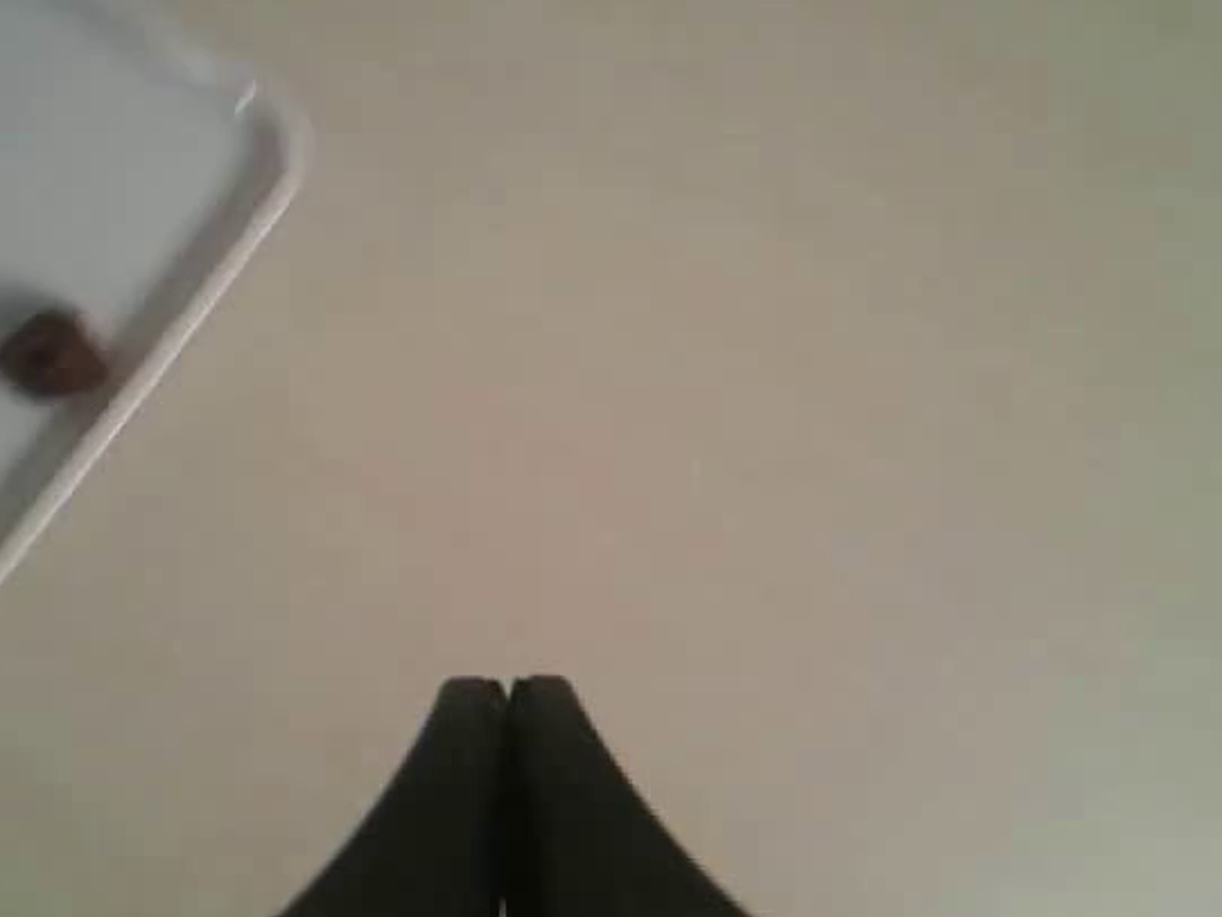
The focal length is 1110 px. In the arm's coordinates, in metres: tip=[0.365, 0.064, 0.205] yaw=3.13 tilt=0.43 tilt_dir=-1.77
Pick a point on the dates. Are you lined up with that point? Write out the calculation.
Dates: pixel (50, 353)
Going straight down, the gripper lands at: (424, 604)
Offset right in the picture ≈ -0.110 m
Offset up in the picture ≈ 0.072 m
Picture right, in the arm's axes = (cos(yaw), sin(yaw)) = (cos(3.13), sin(3.13)) = (-1.000, 0.012)
Picture up, in the arm's axes = (-sin(yaw), cos(yaw)) = (-0.012, -1.000)
Move = offset right * picture right + offset up * picture up = -0.110 * (-1.000, 0.012) + 0.072 * (-0.012, -1.000) = (0.109, -0.073) m
Goal = tip + move = (0.365, 0.064) + (0.109, -0.073) = (0.474, -0.009) m
Length of the move = sqrt(0.109^2 + (-0.073)^2) = 0.131 m
Lined up (within 0.02 m)? 0.131 >= 0.02, so no
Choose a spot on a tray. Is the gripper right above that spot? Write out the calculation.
Tray: pixel (224, 233)
Going straight down, the gripper lands at: (424, 604)
Offset right in the picture ≈ -0.064 m
Offset up in the picture ≈ 0.115 m
Picture right, in the arm's axes = (cos(yaw), sin(yaw)) = (cos(3.13), sin(3.13)) = (-1.000, 0.012)
Picture up, in the arm's axes = (-sin(yaw), cos(yaw)) = (-0.012, -1.000)
Move = offset right * picture right + offset up * picture up = -0.064 * (-1.000, 0.012) + 0.115 * (-0.012, -1.000) = (0.063, -0.116) m
Goal = tip + move = (0.365, 0.064) + (0.063, -0.116) = (0.428, -0.052) m
Length of the move = sqrt(0.063^2 + (-0.116)^2) = 0.132 m
Lined up (within 0.02 m)? 0.132 >= 0.02, so no
